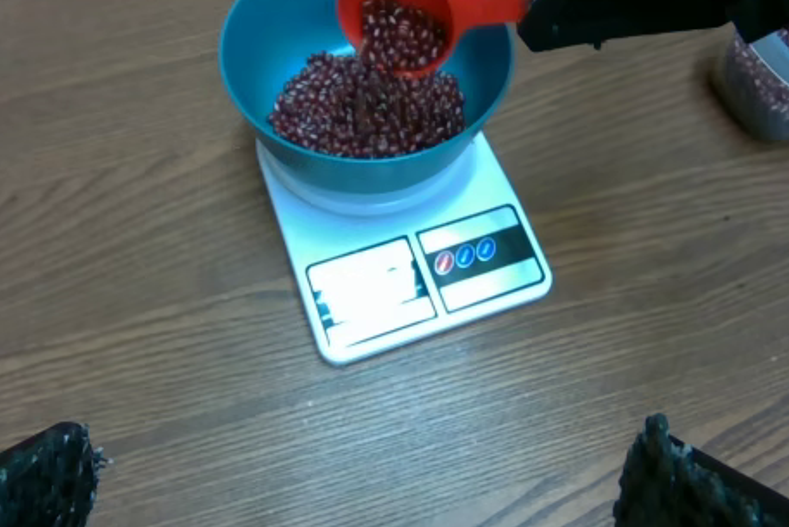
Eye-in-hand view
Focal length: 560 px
Prompt: How far are the fingers' ends from the scale at [401, 275]?
A. 50 cm
B. 25 cm
Response: B

Prompt: What is the depth gap between the gripper fingertips and the bowl at [239, 69], along the approach direction only?
A. 28 cm
B. 14 cm
Response: A

Prompt: Relative to where the hand is now, is the scoop at [401, 7] left or right?
A. right
B. left
Response: A

Prompt: Distance of the scoop at [401, 7] from the lens?
A. 101 cm
B. 28 cm
C. 53 cm
Response: B

Prompt: Tell me the horizontal and vertical moves to align the end effector with the bowl at [239, 69].
A. right by 8 cm, down by 3 cm
B. left by 8 cm, up by 3 cm
C. right by 8 cm, up by 3 cm
D. left by 8 cm, down by 3 cm
Response: B

Prompt: In the wrist-mounted camera's frame, is an up or a down shift needed to point at the scoop at [401, 7]?
A. down
B. up
Response: B

